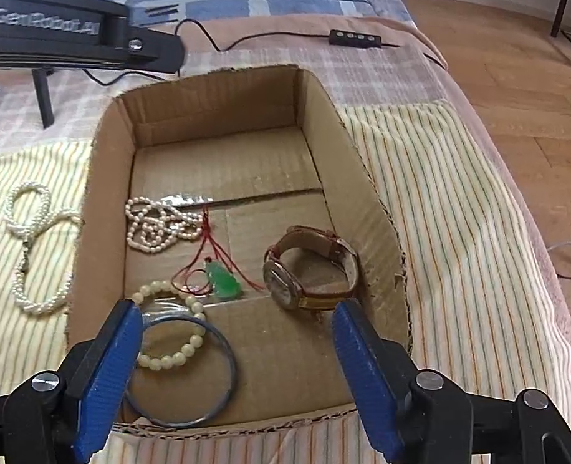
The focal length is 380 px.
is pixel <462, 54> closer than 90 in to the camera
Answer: Yes.
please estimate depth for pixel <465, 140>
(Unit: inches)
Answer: Approximately 13.0 in.
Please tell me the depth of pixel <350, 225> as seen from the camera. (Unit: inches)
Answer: Approximately 9.9 in.
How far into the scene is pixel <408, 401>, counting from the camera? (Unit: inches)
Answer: Approximately 2.9 in.
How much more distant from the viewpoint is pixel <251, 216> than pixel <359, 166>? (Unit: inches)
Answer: Approximately 1.8 in.
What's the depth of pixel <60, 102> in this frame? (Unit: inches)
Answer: Approximately 15.3 in.
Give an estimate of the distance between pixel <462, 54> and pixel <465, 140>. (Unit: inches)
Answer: Approximately 39.6 in.
